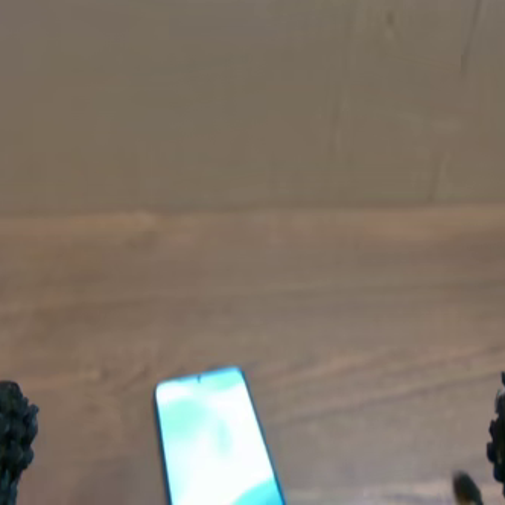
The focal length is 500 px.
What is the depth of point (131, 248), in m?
0.567
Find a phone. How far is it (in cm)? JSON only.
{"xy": [221, 473], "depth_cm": 34.6}
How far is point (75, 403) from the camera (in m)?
0.398
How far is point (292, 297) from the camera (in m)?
0.511
